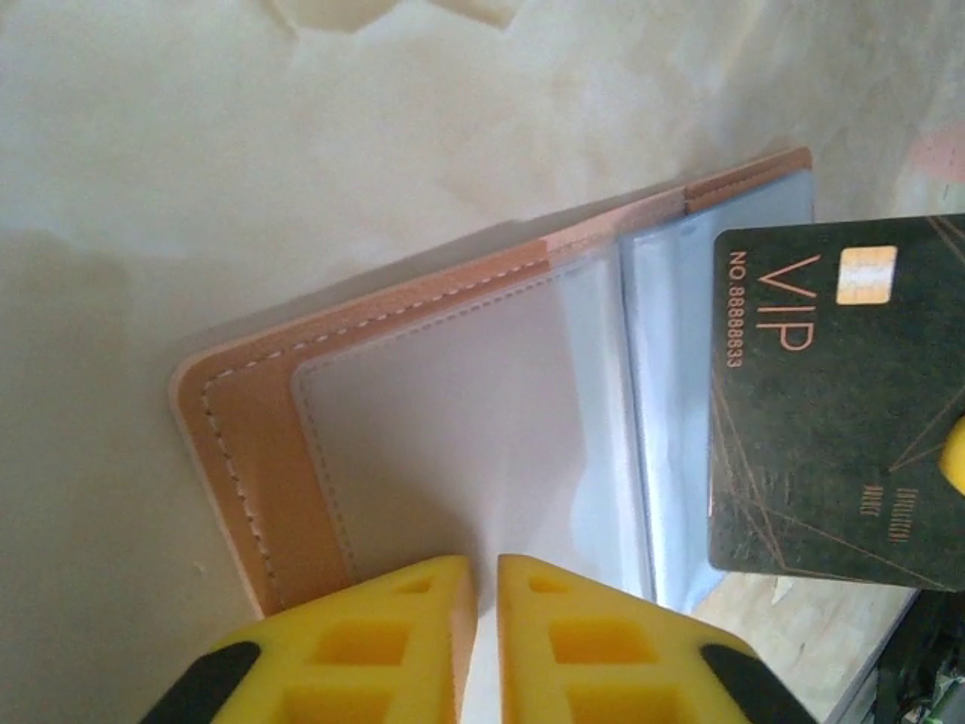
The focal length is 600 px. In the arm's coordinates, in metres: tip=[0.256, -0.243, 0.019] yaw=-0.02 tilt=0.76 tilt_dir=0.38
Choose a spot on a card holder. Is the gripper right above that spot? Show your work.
Card holder: pixel (453, 400)
Spot straight below the gripper: (454, 569)
Offset right in the image ≈ -0.001 m
Offset up in the image ≈ 0.029 m
Image right, in the arm's axes = (cos(yaw), sin(yaw)) = (cos(-0.02), sin(-0.02)) = (1.000, -0.020)
Image up, in the arm's axes = (-sin(yaw), cos(yaw)) = (0.020, 1.000)
Move = offset right · image right + offset up · image up = -0.001 · (1.000, -0.020) + 0.029 · (0.020, 1.000) = (0.000, 0.029) m
Goal = tip + move = (0.256, -0.243) + (0.000, 0.029) = (0.256, -0.214) m
Length of the move = √(0.000² + 0.029²) = 0.029 m
Lined up (within 0.02 m)? 0.029 ≥ 0.02, so no
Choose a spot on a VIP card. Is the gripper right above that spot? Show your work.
VIP card: pixel (830, 408)
Spot straight below the gripper: (454, 569)
Offset right in the image ≈ 0.076 m
Offset up in the image ≈ 0.021 m
Image right, in the arm's axes = (cos(yaw), sin(yaw)) = (cos(-0.02), sin(-0.02)) = (1.000, -0.020)
Image up, in the arm's axes = (-sin(yaw), cos(yaw)) = (0.020, 1.000)
Move = offset right · image right + offset up · image up = 0.076 · (1.000, -0.020) + 0.021 · (0.020, 1.000) = (0.076, 0.019) m
Goal = tip + move = (0.256, -0.243) + (0.076, 0.019) = (0.332, -0.224) m
Length of the move = √(0.076² + 0.019²) = 0.078 m
Lined up (within 0.02 m)? 0.078 ≥ 0.02, so no
